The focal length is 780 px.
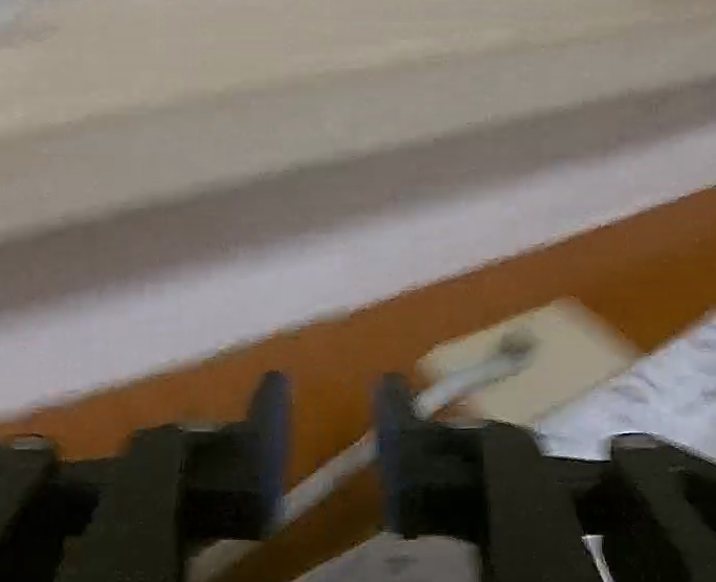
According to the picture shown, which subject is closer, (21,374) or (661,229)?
(21,374)

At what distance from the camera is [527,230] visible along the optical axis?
0.327 m

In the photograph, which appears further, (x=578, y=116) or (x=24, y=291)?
(x=578, y=116)

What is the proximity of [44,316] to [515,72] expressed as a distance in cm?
16.0

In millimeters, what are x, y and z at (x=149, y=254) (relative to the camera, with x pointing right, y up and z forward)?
(-65, 11, 240)

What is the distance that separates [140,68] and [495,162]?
16.0cm

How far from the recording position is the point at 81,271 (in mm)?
230

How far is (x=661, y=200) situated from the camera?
14.69 inches

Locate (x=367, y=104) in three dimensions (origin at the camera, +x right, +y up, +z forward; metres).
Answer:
(0.003, 0.047, 0.198)

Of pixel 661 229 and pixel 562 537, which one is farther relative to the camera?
pixel 661 229

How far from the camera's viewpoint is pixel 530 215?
32.5 cm

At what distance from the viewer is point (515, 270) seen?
0.320 meters

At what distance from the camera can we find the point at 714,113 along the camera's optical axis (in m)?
0.368

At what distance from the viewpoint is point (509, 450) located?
103 mm

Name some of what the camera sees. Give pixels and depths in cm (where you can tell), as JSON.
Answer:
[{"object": "bare table", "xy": [210, 407]}, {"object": "beige window sill", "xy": [210, 112]}, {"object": "white cable", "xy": [338, 475]}, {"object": "pale flat box", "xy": [544, 357], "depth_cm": 27.4}]

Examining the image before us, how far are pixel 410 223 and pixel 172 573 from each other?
0.755 ft

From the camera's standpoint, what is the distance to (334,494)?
0.215 meters

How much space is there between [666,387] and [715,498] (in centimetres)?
17.4
